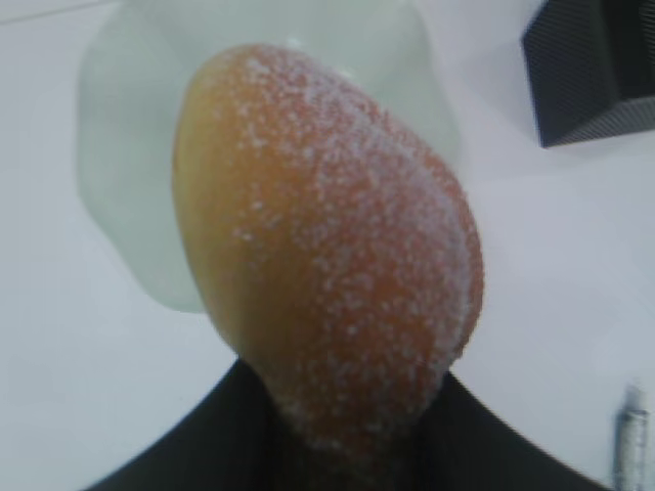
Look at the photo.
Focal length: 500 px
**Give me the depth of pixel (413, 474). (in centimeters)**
about 8.8 centimeters

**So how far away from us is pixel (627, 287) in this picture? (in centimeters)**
about 31.0 centimeters

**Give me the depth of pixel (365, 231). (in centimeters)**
about 8.1 centimeters

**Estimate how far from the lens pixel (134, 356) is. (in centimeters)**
about 33.5 centimeters

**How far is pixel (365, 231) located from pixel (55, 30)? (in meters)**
about 0.345 meters

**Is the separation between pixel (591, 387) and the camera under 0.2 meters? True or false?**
false

